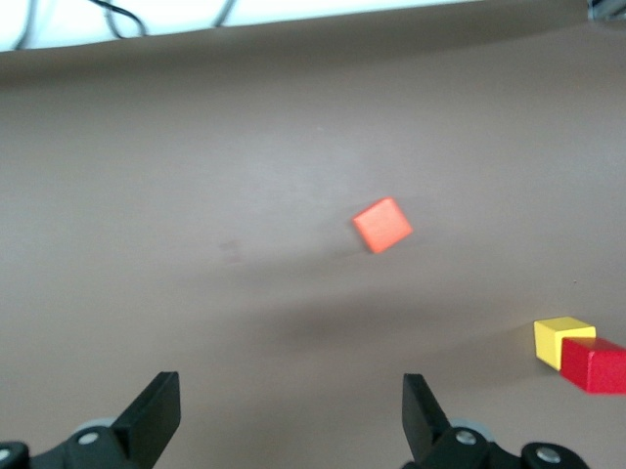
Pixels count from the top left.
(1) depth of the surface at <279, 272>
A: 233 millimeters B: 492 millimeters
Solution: B
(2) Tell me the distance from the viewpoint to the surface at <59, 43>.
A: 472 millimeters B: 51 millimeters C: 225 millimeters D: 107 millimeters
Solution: A
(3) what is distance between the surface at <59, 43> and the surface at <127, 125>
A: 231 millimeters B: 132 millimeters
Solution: B
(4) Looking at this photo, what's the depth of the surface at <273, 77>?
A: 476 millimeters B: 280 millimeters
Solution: A
